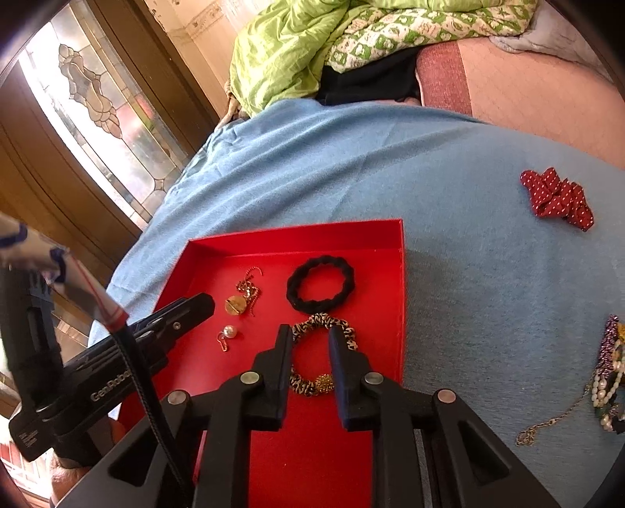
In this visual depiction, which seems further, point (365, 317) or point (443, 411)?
point (365, 317)

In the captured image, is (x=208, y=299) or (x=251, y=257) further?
(x=251, y=257)

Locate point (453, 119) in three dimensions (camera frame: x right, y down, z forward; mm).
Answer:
(261, -269, 310)

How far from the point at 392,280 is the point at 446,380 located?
0.09 m

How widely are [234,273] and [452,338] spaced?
0.700 feet

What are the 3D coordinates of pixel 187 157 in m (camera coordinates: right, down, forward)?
(-0.510, -0.472, 0.838)

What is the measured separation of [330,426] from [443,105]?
540 millimetres

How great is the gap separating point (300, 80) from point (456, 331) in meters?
0.56

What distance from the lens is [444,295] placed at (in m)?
0.16

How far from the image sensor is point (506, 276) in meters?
0.15

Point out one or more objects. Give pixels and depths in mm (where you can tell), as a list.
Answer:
- light blue cloth (391,164): 278 mm
- bright red tray (397,250)

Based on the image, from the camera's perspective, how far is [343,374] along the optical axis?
0.269 ft

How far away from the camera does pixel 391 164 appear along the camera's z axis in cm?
27.7

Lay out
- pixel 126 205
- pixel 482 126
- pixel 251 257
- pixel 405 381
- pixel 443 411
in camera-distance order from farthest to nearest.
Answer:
pixel 126 205 > pixel 482 126 > pixel 251 257 > pixel 405 381 > pixel 443 411

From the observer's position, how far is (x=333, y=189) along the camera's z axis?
281mm

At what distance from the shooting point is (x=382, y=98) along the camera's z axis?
406 mm

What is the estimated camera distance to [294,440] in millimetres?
134

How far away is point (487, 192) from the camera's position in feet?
0.66
